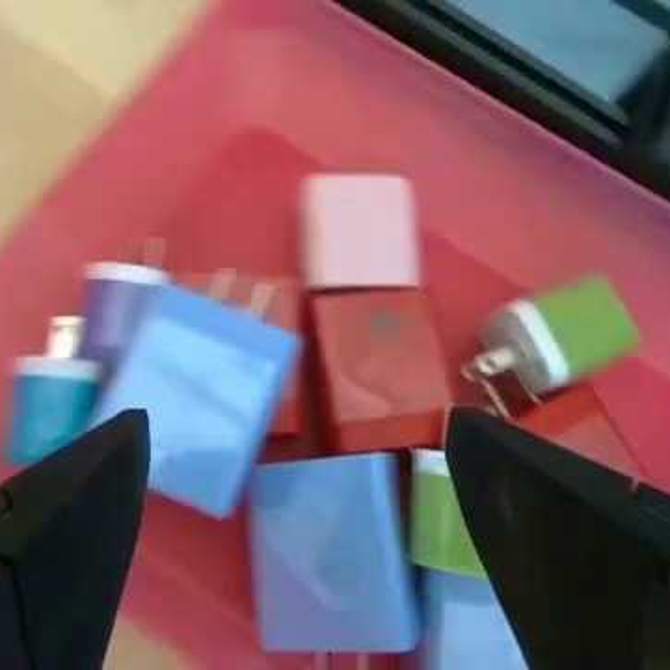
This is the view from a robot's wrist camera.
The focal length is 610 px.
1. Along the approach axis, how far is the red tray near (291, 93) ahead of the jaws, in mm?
Around 162 millimetres to go.
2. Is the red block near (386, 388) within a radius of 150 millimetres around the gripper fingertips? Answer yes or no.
Yes.
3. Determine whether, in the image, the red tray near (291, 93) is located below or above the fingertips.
In the image, the red tray near (291, 93) is above the fingertips.
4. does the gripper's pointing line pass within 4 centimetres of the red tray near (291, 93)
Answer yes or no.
No.
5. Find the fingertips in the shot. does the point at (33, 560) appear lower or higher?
In the shot, the point at (33, 560) appears lower than the fingertips.
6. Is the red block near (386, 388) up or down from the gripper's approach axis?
It's down.
